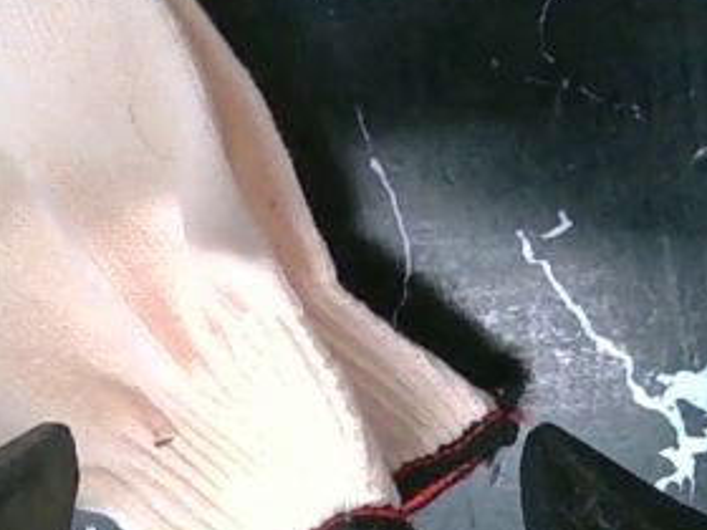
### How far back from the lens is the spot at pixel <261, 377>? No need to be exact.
Roughly 19 cm

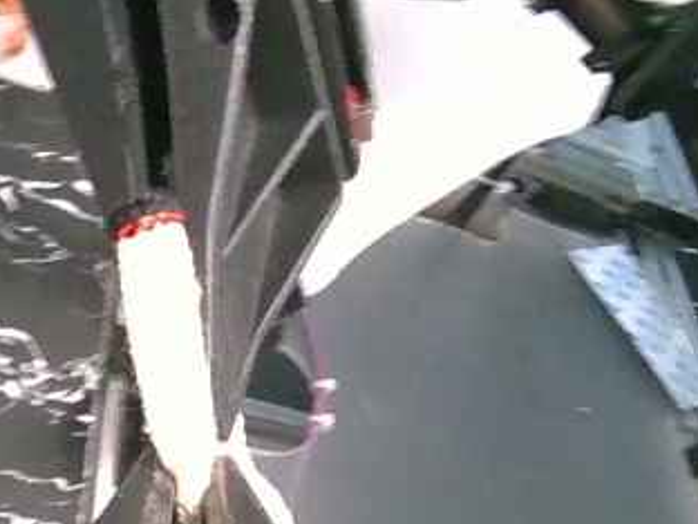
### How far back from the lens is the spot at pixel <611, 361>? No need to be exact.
Roughly 83 cm

